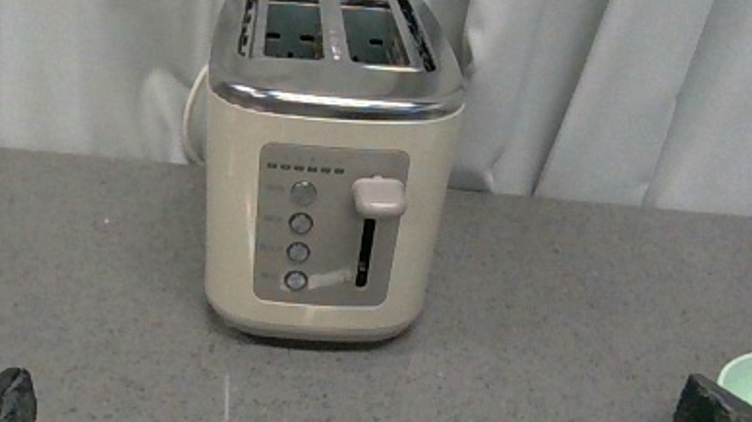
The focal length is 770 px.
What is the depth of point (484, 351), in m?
0.53
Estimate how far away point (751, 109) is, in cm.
65.4
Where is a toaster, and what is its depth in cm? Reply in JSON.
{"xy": [335, 74], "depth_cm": 43.2}
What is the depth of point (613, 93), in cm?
64.3
